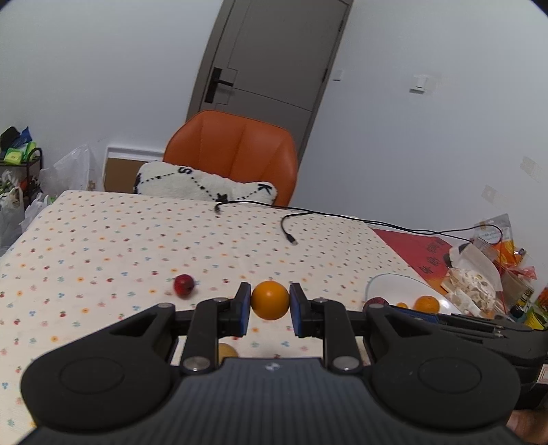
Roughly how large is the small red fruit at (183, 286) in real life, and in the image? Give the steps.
Actual size ≈ 2.4 cm
Opposite edges: (172, 286), (195, 286)
Size in the image = 195 − 172 = 23 px
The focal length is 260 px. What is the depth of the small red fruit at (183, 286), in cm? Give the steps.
Distance = focal length × actual size ÷ size in the image = 260 × 2.4 ÷ 23 = 27.1 cm
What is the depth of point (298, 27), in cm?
133.7
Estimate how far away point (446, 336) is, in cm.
6.2
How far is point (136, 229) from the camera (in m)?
0.340
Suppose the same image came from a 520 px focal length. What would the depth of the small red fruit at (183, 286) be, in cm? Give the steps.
Distance = focal length × actual size ÷ size in the image = 520 × 2.4 ÷ 23 = 54.3 cm
